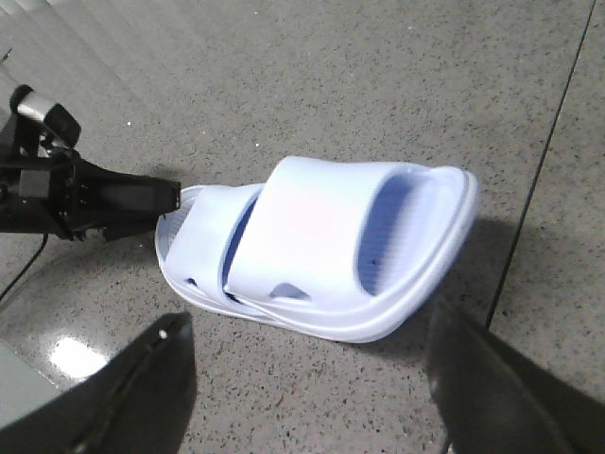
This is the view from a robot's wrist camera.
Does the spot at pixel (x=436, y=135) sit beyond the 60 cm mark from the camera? no
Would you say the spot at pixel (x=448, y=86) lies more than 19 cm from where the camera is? yes
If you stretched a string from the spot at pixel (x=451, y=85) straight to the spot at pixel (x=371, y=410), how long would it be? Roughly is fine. It's about 27 cm.
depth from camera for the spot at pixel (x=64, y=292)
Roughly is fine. 46 cm, roughly.
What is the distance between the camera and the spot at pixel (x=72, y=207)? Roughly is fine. 35 cm or so.
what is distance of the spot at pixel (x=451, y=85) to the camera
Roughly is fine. 39 cm.
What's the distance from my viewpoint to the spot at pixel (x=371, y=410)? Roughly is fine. It's about 27 cm away.
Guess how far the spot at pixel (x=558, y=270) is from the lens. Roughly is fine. 27 cm from the camera.
